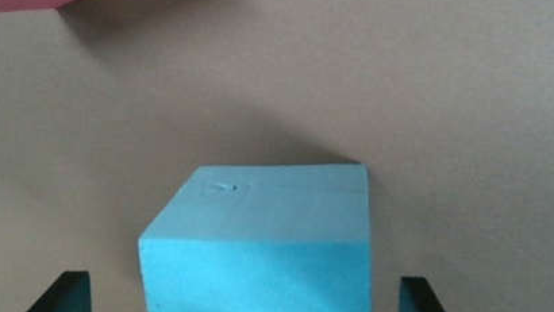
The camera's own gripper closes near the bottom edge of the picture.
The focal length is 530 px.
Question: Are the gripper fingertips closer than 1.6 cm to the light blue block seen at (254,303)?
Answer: Nope.

